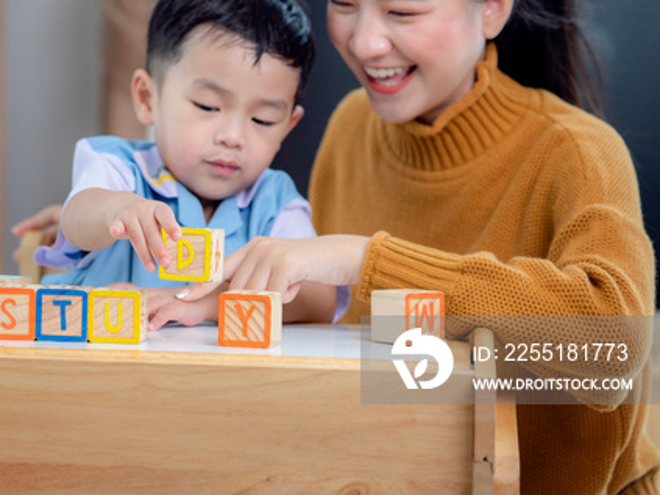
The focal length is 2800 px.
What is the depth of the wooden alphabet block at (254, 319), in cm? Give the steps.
Endpoints: (218, 319), (282, 319)
Physical size ≈ 4.6 cm
Apparent size = 282 − 218 = 64 px
Depth = focal length × physical size / apparent size = 2800 × 4.6 / 64 = 201.2 cm
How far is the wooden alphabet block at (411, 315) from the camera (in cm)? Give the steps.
Endpoints: (370, 316), (444, 316)
Physical size ≈ 5.4 cm
Apparent size = 444 − 370 = 74 px
Depth = focal length × physical size / apparent size = 2800 × 5.4 / 74 = 204.3 cm
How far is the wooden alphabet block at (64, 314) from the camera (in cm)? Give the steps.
Endpoints: (61, 286), (61, 341)
Physical size ≈ 4.0 cm
Apparent size = 341 − 286 = 55 px
Depth = focal length × physical size / apparent size = 2800 × 4.0 / 55 = 203.6 cm
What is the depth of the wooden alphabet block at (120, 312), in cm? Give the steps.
Endpoints: (87, 317), (145, 317)
Physical size ≈ 4.2 cm
Apparent size = 145 − 87 = 58 px
Depth = focal length × physical size / apparent size = 2800 × 4.2 / 58 = 202.8 cm
